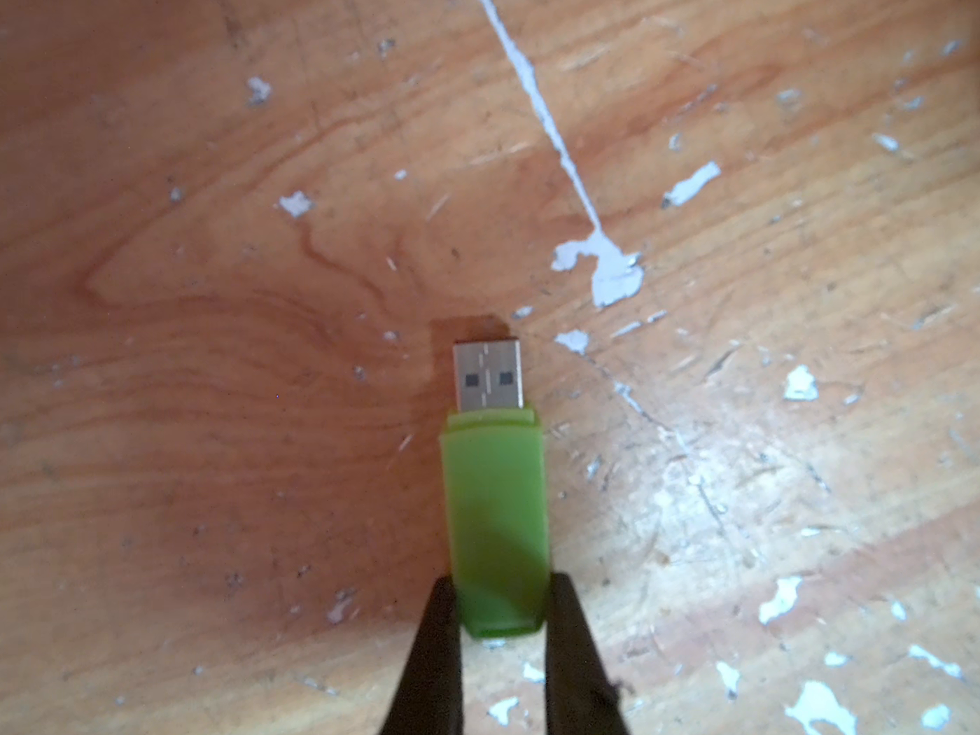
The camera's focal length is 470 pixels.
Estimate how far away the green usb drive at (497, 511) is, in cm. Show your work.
Physical span ≈ 5.2 cm
Edges: (482, 342), (508, 634)
Span in the image = √((508 - 482)² + (634 - 342)²) = 293 px
Depth = focal length × physical span / span in the image = 470 × 5.2 / 293 = 8.3 cm
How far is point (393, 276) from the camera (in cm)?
8.3
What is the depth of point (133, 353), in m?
0.084
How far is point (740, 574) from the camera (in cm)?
9.7
